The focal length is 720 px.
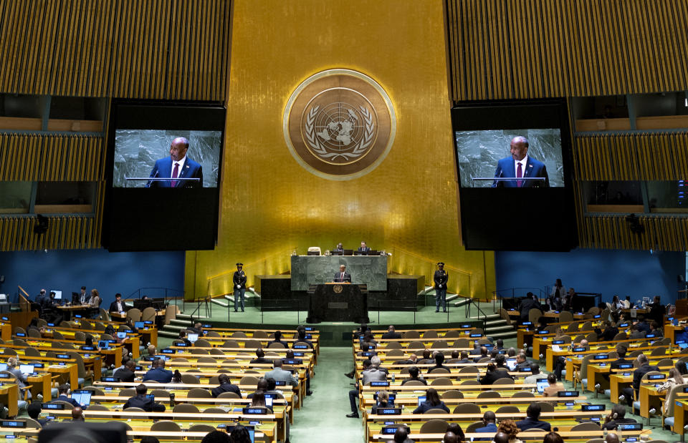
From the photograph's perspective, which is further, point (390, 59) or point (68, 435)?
point (390, 59)

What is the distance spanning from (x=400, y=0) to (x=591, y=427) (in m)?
16.9

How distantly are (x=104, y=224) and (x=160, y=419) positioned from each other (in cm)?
1187

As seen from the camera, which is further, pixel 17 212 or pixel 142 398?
pixel 17 212

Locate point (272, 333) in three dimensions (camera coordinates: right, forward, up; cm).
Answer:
(-159, 1616, -251)

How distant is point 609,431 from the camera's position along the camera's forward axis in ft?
26.0

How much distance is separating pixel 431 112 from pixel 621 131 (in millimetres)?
5955

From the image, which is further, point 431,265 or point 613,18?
point 431,265

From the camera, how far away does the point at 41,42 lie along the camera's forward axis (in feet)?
60.6

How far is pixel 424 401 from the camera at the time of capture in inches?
363

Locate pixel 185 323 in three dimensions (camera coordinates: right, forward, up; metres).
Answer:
(-4.24, 19.34, -2.74)

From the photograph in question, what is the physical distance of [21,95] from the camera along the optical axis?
20891mm

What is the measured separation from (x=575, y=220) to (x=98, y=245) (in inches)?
510

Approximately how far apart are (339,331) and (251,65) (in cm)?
917

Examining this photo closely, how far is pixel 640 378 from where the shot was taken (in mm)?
11453

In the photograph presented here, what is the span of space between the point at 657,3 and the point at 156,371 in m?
14.8

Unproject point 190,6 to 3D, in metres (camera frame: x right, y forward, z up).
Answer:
(-4.11, 19.38, 5.75)

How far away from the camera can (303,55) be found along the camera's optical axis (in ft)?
74.2

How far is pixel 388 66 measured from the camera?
2272cm

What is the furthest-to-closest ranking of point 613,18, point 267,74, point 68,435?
point 267,74, point 613,18, point 68,435

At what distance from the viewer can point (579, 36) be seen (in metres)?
18.6

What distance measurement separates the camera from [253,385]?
10891 mm

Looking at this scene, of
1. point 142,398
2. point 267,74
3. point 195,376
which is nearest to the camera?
point 142,398
